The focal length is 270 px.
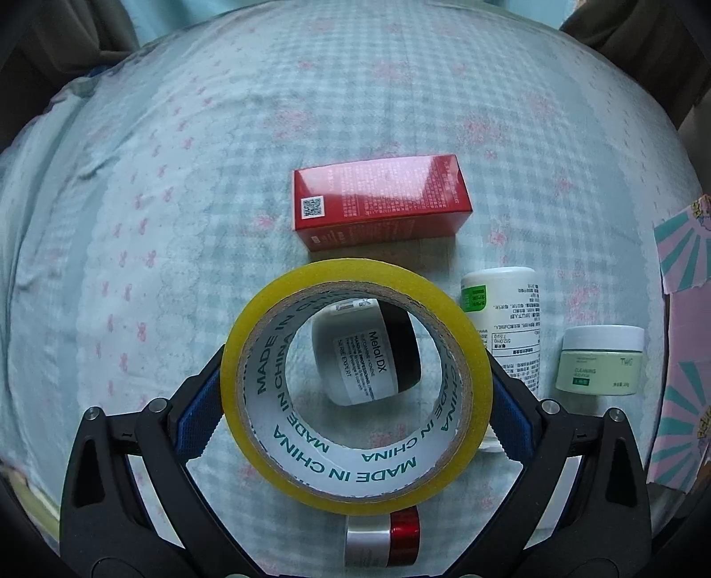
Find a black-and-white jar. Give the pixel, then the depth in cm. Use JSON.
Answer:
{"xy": [366, 351], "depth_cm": 12.4}

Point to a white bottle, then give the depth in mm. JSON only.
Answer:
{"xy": [506, 311], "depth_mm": 129}

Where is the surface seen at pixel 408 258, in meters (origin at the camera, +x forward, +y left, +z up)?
(0.185, -0.037, 0.011)

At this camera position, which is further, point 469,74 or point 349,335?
point 469,74

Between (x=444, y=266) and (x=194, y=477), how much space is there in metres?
0.260

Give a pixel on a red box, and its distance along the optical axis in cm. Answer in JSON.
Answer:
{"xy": [380, 199], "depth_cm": 15.4}

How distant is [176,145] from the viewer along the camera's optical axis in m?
0.221

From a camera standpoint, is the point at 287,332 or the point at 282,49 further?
the point at 282,49

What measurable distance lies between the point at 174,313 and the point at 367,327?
0.514 feet

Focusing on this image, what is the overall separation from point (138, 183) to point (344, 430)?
305mm

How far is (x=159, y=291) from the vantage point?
0.602ft

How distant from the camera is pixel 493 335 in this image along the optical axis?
13.1 centimetres

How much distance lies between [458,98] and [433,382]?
0.257 metres

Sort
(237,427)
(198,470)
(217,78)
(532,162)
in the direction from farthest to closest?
(217,78) → (532,162) → (198,470) → (237,427)

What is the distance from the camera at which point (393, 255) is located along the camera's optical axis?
186mm

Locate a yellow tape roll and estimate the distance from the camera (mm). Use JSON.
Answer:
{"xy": [355, 387], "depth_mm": 124}

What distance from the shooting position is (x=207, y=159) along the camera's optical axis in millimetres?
212

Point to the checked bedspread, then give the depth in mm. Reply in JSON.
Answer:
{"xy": [177, 186], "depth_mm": 207}

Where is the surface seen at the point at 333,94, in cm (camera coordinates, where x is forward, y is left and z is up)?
(22.3, 2.1, 17.3)

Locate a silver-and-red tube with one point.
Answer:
(384, 540)

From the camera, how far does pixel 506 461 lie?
0.144 meters

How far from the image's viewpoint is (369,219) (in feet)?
0.500

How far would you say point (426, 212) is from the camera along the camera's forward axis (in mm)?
151
